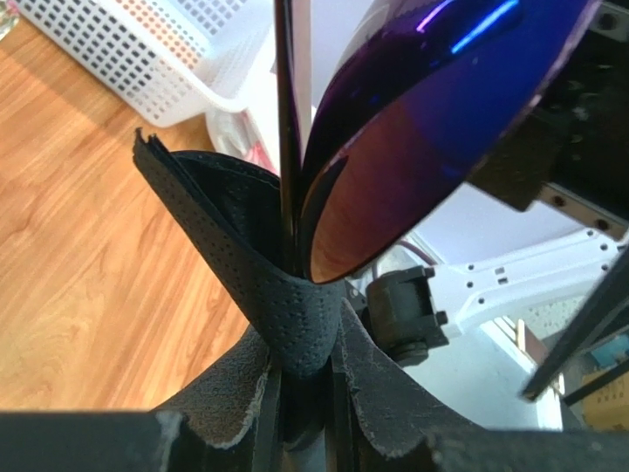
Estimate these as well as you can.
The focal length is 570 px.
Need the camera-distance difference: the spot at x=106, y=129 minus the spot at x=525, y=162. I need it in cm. About 30.6 cm
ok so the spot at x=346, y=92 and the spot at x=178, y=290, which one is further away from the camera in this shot The spot at x=178, y=290
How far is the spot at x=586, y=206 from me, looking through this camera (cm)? About 23.9 cm
